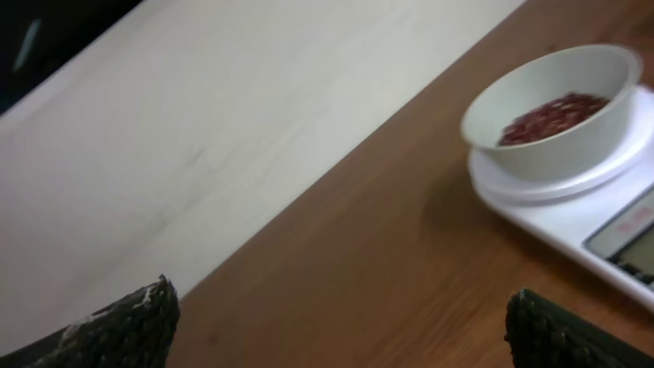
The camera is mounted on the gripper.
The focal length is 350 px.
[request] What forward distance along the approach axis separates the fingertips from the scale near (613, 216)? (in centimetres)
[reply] About 12.7 centimetres.
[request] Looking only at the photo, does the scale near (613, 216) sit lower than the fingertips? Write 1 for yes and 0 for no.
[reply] 0.
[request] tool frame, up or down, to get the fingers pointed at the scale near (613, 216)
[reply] Down.
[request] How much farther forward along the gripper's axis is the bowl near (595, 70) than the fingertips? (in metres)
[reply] About 0.216 metres.
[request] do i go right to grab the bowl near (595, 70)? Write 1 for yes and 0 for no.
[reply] 1
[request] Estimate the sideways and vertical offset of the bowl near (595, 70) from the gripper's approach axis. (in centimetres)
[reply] 19.5 centimetres to the right / 2.9 centimetres up.
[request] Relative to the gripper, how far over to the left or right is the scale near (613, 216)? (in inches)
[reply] 6.9 inches to the right.
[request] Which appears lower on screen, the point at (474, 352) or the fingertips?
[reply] The point at (474, 352).
